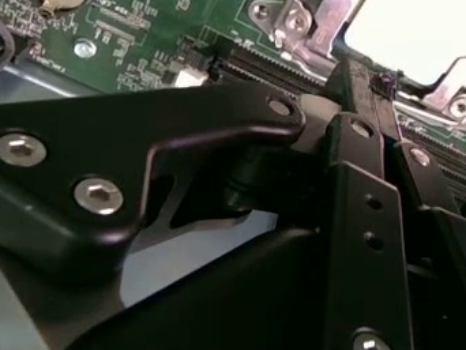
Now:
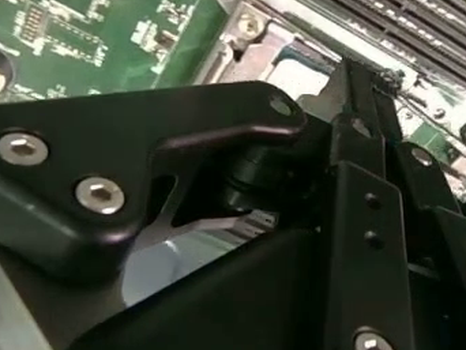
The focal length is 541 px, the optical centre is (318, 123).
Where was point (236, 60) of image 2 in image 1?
out of view
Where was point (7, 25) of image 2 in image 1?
out of view
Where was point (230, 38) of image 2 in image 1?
out of view
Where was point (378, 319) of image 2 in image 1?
on the gripper
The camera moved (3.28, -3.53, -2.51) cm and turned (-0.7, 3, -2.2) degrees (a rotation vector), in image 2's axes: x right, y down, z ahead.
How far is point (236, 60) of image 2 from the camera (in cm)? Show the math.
Match in image 1: out of view, so can't triangulate
Estimated depth ≈ 19.6 cm
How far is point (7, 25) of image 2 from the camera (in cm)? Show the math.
Match in image 1: out of view, so can't triangulate
Estimated depth ≈ 19.7 cm
